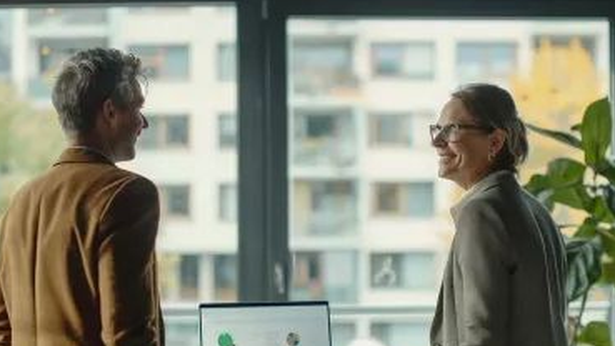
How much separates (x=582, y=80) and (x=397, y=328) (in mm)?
1244

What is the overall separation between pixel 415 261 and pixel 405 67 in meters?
0.78

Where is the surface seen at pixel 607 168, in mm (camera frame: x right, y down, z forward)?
(1058, -15, 4168)

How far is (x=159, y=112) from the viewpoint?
15.6 feet

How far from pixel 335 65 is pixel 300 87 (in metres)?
0.17

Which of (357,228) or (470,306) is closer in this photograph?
(470,306)

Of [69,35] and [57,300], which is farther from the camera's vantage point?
[69,35]

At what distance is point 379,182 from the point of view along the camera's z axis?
15.5ft

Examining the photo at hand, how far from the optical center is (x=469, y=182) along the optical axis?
2.92 m

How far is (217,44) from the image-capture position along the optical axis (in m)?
4.72

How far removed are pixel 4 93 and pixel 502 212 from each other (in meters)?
2.64

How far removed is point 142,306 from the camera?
2.32 meters

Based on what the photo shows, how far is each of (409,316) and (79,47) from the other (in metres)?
1.73

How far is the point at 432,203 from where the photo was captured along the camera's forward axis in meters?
4.73

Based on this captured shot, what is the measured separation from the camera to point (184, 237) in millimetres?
4741

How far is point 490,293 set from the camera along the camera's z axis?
8.78 feet

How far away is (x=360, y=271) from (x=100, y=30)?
1.44 meters

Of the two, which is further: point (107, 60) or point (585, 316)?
point (585, 316)

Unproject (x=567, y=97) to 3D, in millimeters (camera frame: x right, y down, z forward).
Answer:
(1039, -303, 4715)

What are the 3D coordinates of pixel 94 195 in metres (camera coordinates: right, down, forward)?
(-0.43, 0.05, 2.37)

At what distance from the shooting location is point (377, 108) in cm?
472
